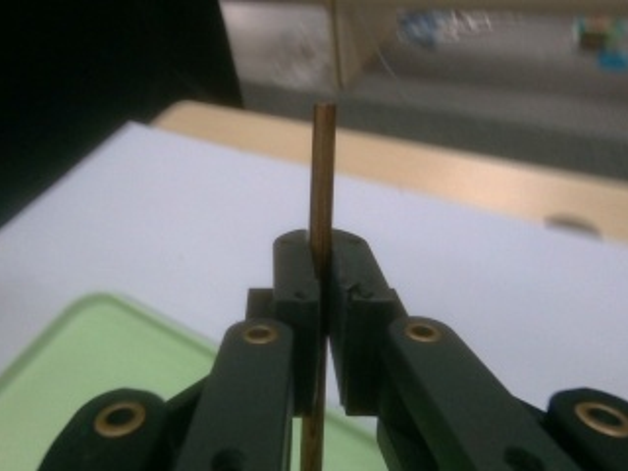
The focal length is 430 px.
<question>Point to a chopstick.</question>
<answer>column 318, row 187</answer>
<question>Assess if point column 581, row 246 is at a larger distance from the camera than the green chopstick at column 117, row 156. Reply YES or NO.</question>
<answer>I don't see the green chopstick anywhere in the frame.</answer>
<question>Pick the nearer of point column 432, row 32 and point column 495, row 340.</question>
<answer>Point column 495, row 340 is closest.</answer>
